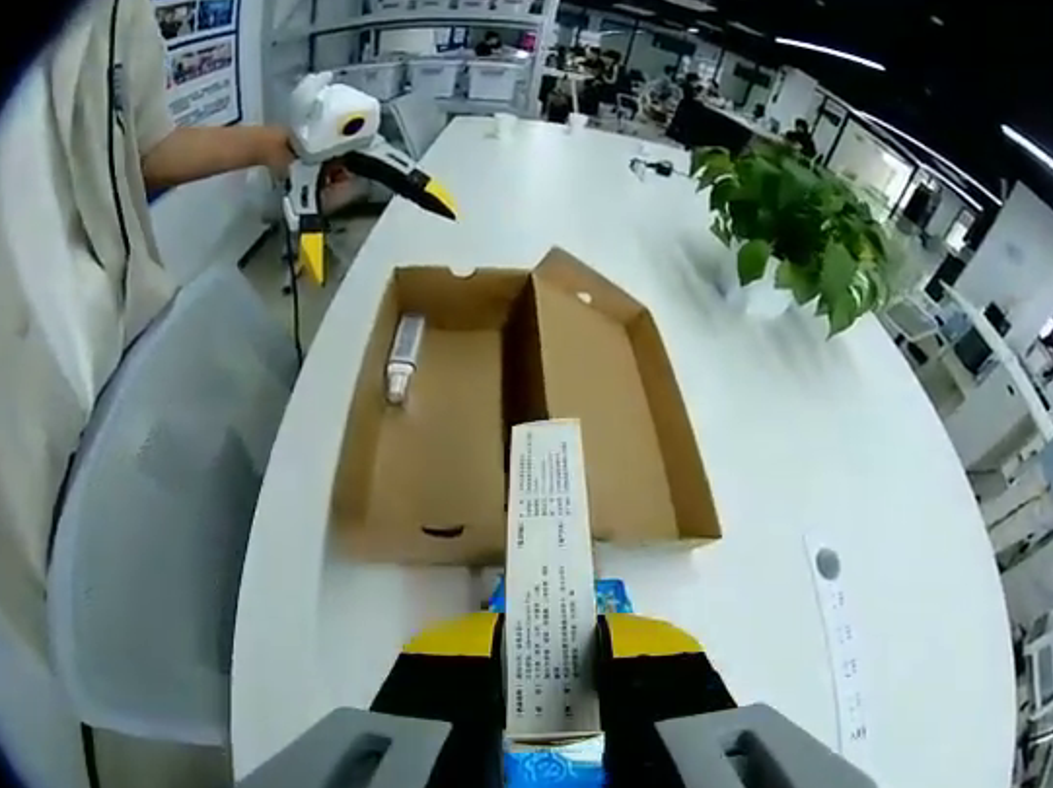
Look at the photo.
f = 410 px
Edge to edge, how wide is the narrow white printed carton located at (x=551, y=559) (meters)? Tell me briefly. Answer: About 0.027 m.
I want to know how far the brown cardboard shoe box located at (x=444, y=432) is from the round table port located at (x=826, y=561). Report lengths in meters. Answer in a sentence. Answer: It's about 0.440 m.
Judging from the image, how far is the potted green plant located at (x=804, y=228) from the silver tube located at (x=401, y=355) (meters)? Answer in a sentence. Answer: They're about 0.543 m apart.
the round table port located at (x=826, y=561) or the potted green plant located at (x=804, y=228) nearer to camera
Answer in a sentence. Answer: The closer one is the round table port.
